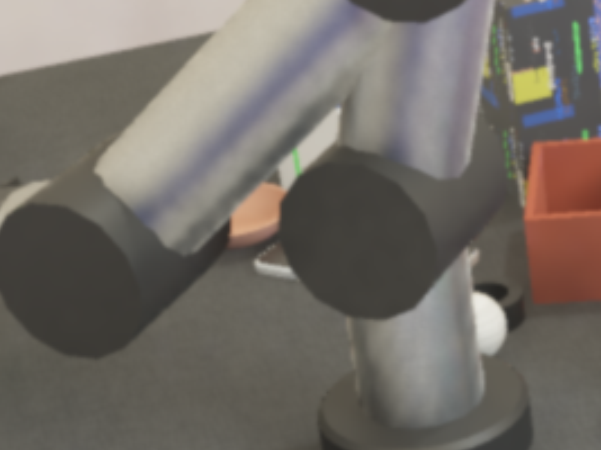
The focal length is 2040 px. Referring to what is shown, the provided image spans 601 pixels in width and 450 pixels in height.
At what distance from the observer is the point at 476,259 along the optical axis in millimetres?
1394

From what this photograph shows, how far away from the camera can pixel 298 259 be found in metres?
1.10

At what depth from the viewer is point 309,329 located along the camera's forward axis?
1344 millimetres

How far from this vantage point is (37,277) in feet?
3.62

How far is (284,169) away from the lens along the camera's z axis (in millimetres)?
1531
